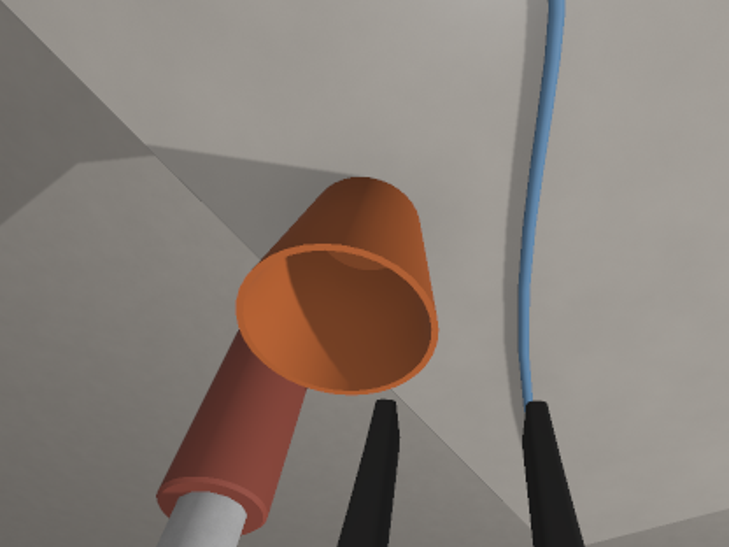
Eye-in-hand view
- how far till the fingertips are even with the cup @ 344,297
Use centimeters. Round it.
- The cup @ 344,297 lies ahead of the gripper tips, along the gripper axis, by 15 cm.
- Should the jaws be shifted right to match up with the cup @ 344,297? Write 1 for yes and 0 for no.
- 0
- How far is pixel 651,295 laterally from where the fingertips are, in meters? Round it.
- With respect to the gripper tips, the lateral displacement of pixel 651,295 is 0.11 m right.
